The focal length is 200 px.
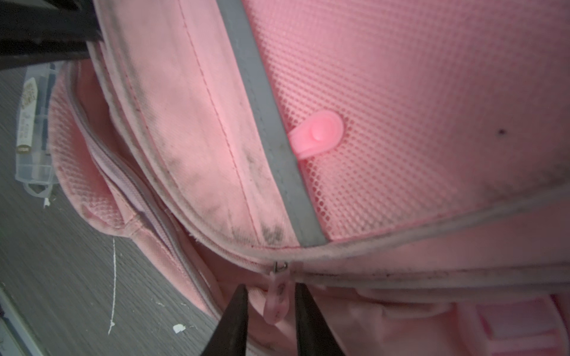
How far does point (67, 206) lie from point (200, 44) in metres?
0.229

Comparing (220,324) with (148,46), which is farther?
(148,46)

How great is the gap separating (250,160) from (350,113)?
1.54 inches

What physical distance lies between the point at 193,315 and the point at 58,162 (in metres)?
0.139

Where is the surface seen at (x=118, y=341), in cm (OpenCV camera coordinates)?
(-13.7, 13.5, 17.7)

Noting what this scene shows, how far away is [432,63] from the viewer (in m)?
0.059

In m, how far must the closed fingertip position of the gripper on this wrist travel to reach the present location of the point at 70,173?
0.142

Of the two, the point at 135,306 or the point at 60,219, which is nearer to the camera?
the point at 135,306

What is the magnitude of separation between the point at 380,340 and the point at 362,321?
0.40 inches

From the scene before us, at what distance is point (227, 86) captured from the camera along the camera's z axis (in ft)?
0.258

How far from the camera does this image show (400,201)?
0.064 metres

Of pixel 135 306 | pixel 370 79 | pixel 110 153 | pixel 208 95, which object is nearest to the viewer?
pixel 370 79

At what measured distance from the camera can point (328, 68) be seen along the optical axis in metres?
0.065

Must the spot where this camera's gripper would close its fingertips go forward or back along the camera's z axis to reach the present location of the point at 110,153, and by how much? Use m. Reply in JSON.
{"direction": "forward", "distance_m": 0.025}

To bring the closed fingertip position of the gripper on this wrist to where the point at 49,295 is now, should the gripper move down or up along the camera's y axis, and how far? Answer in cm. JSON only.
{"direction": "down", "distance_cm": 5.9}

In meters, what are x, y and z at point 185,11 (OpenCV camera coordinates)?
(-0.037, -0.066, 0.083)

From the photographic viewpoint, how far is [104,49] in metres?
0.101

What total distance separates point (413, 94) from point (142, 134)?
0.357 ft

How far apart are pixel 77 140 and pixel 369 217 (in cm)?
17.6

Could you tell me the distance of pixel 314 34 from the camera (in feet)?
0.221

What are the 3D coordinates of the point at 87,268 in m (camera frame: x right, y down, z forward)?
(-0.178, 0.080, 0.191)

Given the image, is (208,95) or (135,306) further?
(135,306)

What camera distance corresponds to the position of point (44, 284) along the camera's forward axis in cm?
20.1

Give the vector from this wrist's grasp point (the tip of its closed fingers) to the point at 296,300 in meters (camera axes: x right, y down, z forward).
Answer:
(0.010, -0.005, -0.014)

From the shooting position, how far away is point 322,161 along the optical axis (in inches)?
2.68

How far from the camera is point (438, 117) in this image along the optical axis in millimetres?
61

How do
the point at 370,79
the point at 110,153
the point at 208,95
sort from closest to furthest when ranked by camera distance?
the point at 370,79
the point at 208,95
the point at 110,153
